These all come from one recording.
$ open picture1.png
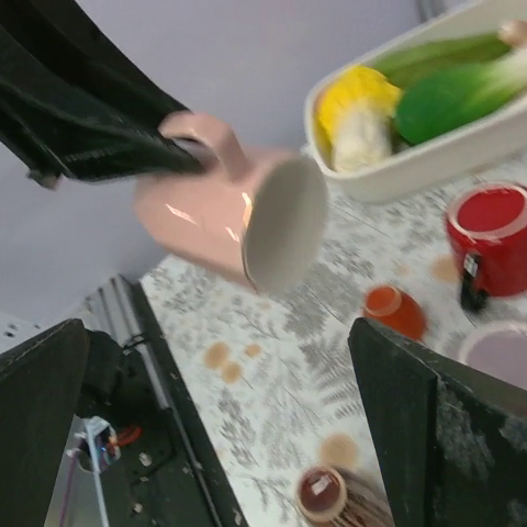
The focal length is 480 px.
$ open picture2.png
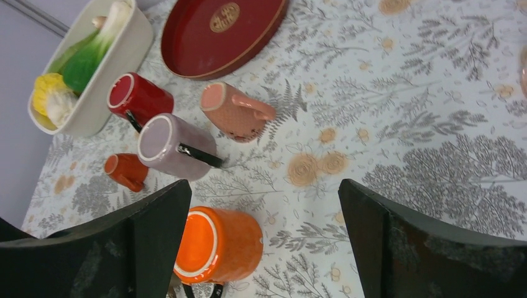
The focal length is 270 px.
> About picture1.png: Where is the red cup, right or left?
right
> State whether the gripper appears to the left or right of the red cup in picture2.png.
right
